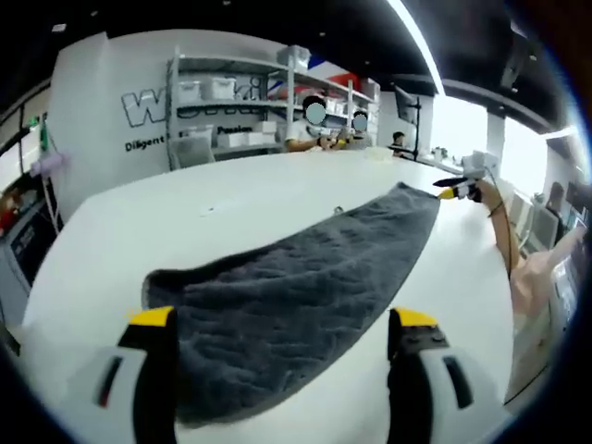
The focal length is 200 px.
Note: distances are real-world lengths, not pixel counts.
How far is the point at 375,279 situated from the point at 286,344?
0.129 metres

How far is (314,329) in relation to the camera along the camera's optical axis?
0.488 feet

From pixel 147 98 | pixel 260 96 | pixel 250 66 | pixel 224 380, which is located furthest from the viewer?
pixel 260 96

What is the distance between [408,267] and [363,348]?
0.143 metres

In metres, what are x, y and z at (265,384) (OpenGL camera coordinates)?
(-0.019, -0.117, -0.102)

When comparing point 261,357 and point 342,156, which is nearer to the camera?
point 261,357

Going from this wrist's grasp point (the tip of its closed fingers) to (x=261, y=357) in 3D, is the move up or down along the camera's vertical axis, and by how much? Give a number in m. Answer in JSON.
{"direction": "down", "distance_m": 0.054}

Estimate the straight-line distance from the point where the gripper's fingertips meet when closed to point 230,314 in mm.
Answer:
68

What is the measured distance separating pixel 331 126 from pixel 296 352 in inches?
170.37

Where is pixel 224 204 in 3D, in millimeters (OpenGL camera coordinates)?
(-148, 38, -414)

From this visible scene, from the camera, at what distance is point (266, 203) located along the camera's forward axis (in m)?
0.419

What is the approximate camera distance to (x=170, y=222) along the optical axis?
13.24 inches

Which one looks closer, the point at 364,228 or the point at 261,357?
the point at 261,357

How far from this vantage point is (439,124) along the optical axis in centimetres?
372.8

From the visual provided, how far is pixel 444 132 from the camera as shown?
145.64 inches

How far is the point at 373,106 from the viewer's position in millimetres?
4364

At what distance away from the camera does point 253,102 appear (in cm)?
189.5

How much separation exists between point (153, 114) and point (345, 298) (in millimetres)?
2612

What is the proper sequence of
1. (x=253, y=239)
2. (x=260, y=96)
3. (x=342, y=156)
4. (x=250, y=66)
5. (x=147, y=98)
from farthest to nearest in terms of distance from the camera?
(x=260, y=96) > (x=250, y=66) > (x=147, y=98) > (x=342, y=156) > (x=253, y=239)

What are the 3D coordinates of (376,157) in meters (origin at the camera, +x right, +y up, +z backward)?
(0.626, 0.471, -1.271)

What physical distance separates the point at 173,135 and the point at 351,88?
10.610 ft

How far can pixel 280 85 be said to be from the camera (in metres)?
2.636

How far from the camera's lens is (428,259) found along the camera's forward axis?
0.250 m

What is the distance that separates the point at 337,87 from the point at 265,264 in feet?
12.390

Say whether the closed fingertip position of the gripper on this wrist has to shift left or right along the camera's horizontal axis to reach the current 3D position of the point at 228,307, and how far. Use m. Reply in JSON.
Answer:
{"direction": "left", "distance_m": 0.055}

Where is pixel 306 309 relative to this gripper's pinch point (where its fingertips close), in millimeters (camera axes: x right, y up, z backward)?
(17, -31, -43)
